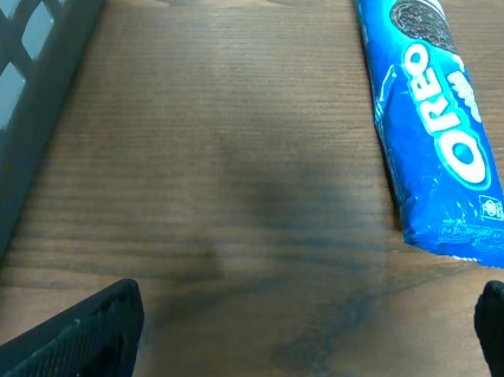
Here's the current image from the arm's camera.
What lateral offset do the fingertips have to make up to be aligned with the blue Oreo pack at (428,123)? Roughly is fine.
right: 62 millimetres
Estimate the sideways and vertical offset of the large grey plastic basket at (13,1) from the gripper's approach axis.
left: 112 millimetres, then up: 65 millimetres
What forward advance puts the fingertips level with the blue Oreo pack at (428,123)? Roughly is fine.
112 millimetres
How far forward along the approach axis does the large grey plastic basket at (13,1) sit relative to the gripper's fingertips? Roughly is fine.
88 millimetres
